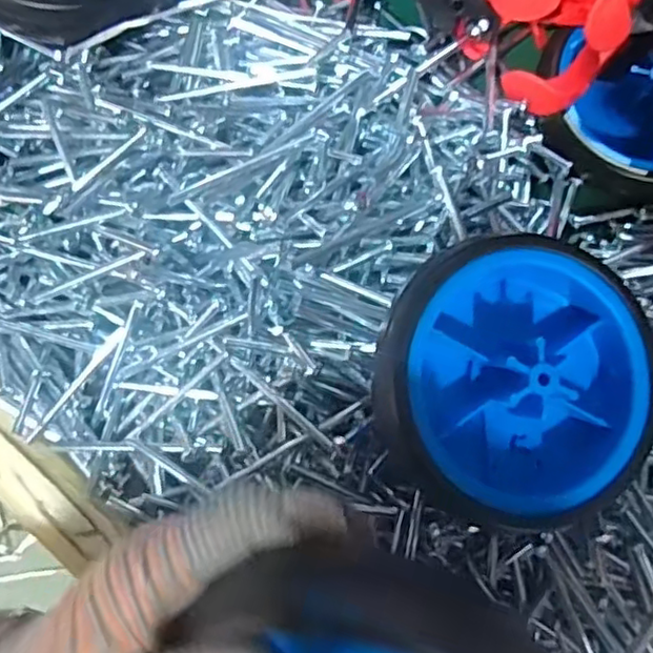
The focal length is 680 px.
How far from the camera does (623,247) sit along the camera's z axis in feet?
1.325

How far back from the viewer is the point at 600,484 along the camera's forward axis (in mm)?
304

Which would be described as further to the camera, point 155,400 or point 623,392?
point 155,400

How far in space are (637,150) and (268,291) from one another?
0.858 feet

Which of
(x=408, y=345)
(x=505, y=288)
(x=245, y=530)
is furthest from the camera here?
(x=505, y=288)

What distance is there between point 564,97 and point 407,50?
9.7 centimetres

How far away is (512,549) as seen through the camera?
34.7 cm

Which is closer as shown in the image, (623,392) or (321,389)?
(623,392)

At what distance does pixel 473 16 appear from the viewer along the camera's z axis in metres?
0.402

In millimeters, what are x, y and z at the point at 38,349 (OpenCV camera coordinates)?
(-166, 13, 394)

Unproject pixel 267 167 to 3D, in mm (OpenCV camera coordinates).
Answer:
(-32, -87, 367)

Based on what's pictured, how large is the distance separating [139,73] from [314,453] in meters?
0.248

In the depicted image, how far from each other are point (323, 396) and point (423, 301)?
0.098 metres

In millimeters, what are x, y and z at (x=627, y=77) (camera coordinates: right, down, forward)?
(189, -156, 416)

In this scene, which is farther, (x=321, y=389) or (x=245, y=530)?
(x=321, y=389)

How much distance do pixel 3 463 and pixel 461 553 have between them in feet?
0.810

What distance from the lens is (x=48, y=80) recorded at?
0.392 meters

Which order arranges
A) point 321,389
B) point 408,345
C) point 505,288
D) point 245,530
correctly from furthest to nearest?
point 321,389 → point 505,288 → point 408,345 → point 245,530

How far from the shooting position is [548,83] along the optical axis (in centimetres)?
39.3

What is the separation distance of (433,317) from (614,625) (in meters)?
0.205

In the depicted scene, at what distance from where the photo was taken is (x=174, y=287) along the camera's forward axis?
36.4 cm

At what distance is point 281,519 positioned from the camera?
21.9 centimetres

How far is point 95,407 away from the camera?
1.255ft
